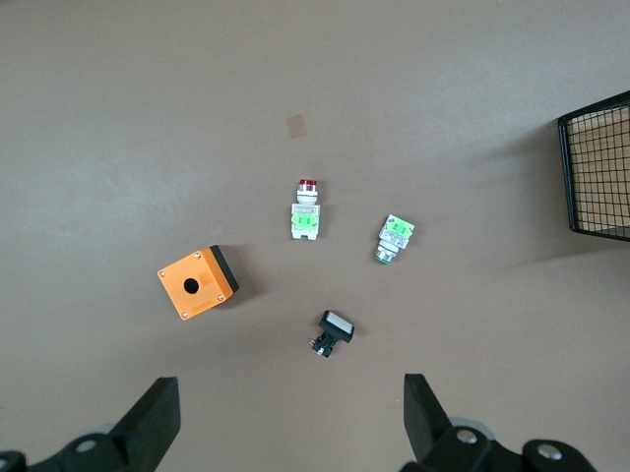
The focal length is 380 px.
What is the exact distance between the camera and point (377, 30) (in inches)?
20.05

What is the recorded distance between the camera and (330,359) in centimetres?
57.5

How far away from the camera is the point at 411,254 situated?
0.544m

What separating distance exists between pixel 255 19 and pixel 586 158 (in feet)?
1.572

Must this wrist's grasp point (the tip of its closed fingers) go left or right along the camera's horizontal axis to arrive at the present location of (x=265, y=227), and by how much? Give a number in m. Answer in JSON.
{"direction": "left", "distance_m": 0.067}

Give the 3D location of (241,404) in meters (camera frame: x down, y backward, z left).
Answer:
(0.259, -0.599, 0.120)

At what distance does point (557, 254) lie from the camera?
1.722ft

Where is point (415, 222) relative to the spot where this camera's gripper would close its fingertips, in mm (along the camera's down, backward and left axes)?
(-87, -373, -148)

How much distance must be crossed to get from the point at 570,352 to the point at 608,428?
5.02 inches

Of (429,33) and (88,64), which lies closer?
(429,33)

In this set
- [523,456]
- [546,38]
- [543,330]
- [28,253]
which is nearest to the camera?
[523,456]

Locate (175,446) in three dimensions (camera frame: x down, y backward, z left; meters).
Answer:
(0.339, -0.620, 0.233)

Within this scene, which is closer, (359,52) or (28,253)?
(359,52)

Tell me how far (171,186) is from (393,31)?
37.9 centimetres

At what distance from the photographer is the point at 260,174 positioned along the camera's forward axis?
0.549 metres

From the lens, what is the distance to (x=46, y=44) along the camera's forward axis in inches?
21.73

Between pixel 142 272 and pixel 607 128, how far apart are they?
26.38 inches

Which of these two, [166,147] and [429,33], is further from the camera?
[166,147]

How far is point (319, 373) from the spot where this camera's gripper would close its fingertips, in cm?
43.8

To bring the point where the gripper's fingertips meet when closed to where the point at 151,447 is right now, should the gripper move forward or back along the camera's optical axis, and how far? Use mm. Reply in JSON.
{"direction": "back", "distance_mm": 40}

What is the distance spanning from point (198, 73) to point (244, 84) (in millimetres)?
69

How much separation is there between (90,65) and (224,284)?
377 millimetres

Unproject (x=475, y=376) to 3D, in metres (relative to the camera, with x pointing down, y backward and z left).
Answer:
(0.200, -0.558, -0.232)

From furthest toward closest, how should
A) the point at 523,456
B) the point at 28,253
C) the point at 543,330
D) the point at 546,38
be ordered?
1. the point at 28,253
2. the point at 543,330
3. the point at 546,38
4. the point at 523,456

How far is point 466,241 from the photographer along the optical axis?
534 mm

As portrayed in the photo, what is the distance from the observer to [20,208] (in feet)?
1.934

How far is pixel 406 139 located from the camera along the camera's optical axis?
0.524 metres
